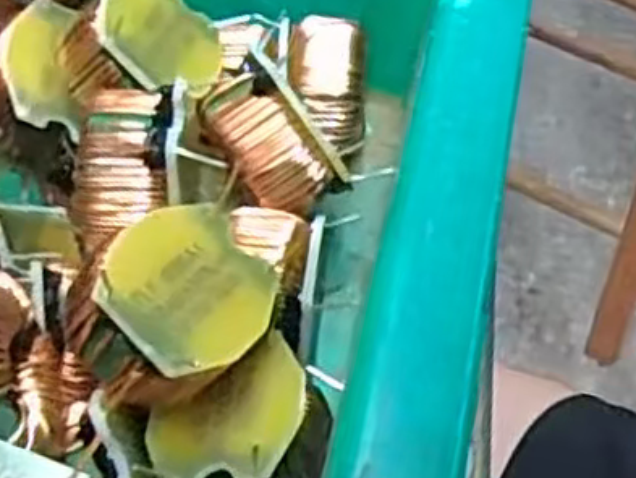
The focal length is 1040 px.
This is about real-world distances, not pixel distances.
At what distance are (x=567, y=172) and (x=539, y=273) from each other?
169mm

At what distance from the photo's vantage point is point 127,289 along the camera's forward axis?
5.97 inches

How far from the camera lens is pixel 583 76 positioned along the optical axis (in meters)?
1.396

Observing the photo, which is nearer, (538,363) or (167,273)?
(167,273)

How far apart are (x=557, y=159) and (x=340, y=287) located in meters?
1.134

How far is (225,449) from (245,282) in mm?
26

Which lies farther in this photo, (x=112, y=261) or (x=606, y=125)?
(x=606, y=125)

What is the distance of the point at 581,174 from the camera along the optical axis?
1290mm

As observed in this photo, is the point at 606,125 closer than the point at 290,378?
No

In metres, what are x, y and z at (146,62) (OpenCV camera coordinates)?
(-0.031, -0.032, 0.187)

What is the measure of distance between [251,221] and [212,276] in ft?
0.080

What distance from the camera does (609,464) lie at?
17.01 inches

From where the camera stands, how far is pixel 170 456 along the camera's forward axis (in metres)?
0.159

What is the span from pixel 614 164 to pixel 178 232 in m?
1.232

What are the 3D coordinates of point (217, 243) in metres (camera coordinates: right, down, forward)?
(-0.016, 0.001, 0.167)

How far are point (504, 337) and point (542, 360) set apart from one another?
4.8cm

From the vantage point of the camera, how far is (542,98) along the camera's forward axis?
1.368 metres

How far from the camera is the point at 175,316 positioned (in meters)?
0.154

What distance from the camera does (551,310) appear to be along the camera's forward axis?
114.9cm

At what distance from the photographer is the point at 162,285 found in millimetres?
156

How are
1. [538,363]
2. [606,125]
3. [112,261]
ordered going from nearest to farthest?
[112,261]
[538,363]
[606,125]

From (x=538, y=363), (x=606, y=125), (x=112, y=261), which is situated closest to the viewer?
(x=112, y=261)

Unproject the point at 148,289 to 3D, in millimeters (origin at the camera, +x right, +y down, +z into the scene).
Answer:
(-25, 7, 154)
